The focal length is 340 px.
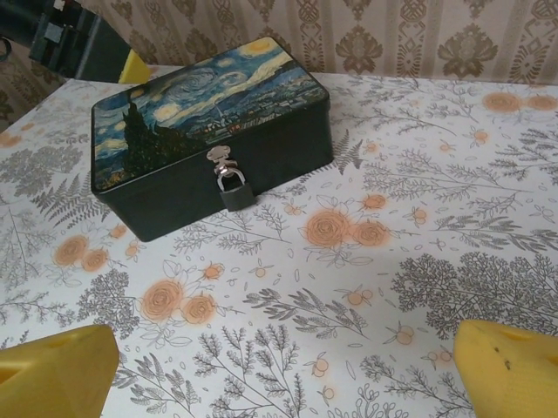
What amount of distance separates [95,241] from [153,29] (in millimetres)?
425

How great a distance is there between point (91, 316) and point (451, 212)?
360mm

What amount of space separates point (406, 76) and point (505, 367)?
1.622ft

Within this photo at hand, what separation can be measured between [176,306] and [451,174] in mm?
302

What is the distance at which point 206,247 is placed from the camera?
352mm

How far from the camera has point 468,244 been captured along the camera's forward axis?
0.30 m

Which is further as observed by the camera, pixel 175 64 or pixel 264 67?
pixel 175 64

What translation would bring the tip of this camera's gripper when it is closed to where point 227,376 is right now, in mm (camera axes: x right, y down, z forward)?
(-43, 97, 174)

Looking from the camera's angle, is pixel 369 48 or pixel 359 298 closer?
pixel 359 298

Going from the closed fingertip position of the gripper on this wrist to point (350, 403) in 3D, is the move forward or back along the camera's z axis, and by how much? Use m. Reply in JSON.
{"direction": "forward", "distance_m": 0.146}

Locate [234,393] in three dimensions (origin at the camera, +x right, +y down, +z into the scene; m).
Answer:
(-0.036, 0.142, 0.259)

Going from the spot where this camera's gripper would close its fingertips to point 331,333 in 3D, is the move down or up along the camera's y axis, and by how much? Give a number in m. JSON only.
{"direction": "down", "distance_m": 0.065}

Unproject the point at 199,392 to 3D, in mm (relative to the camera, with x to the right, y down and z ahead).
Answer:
(-64, 144, 264)

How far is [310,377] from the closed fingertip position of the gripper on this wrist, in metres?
0.19

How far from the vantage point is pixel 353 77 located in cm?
49.3

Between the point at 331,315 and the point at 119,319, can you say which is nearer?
the point at 331,315

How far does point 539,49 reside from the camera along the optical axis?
0.40 metres

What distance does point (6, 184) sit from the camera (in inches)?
19.59

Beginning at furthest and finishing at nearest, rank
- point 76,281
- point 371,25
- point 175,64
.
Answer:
point 175,64 > point 371,25 > point 76,281

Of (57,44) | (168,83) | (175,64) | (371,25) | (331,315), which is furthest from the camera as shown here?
(175,64)

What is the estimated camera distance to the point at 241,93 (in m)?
0.36

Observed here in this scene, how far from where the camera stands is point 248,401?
0.25 meters

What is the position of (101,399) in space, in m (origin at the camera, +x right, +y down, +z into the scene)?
(-0.047, 0.050, 0.088)

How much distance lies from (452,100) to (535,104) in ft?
0.29

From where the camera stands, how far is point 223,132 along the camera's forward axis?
324mm

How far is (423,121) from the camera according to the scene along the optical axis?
0.41m

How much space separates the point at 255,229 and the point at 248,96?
0.14 metres
